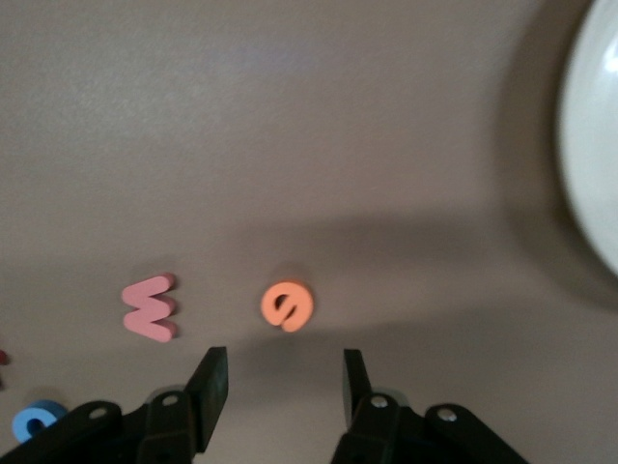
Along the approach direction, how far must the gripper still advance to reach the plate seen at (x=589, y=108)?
approx. 22 millimeters

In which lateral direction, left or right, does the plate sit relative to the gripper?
right

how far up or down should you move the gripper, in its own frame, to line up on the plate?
116 millimeters up

